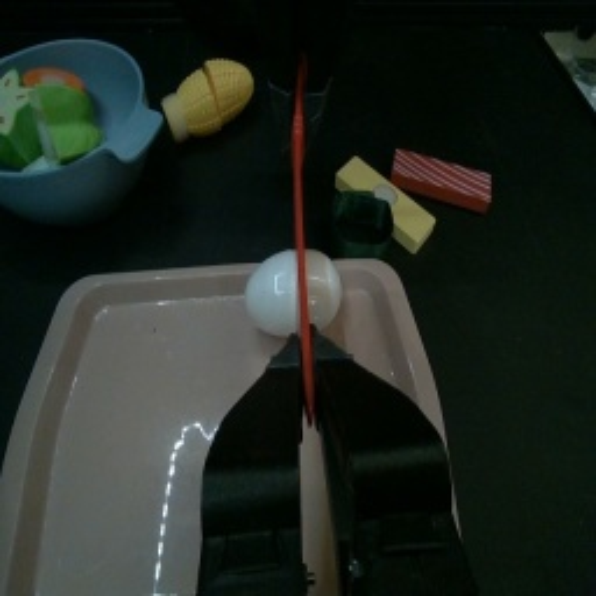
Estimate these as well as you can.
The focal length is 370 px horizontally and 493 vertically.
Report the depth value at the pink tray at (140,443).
8.1 inches
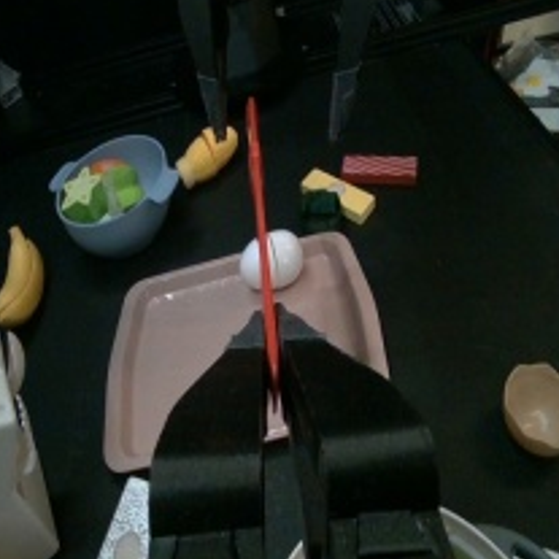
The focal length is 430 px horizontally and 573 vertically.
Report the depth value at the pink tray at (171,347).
15.2 inches
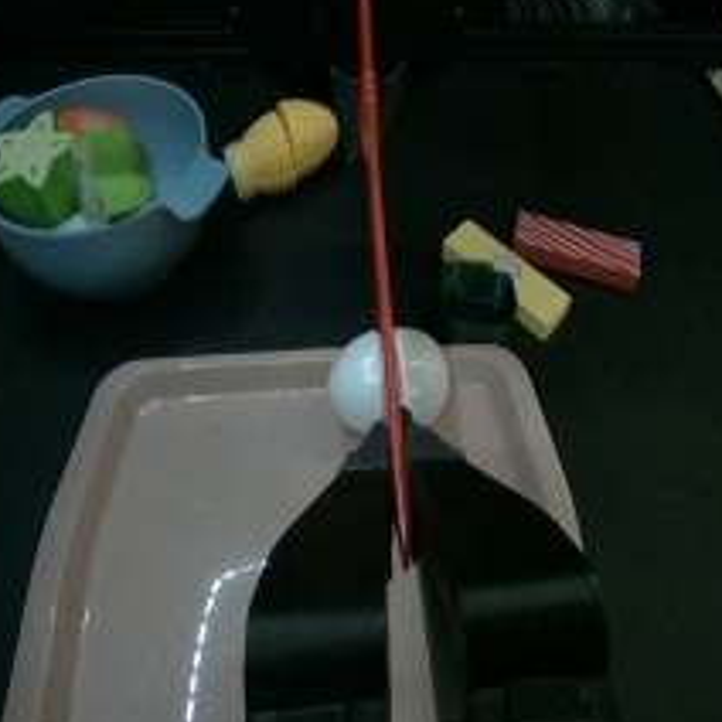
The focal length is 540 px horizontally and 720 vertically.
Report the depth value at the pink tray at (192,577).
9.4 inches
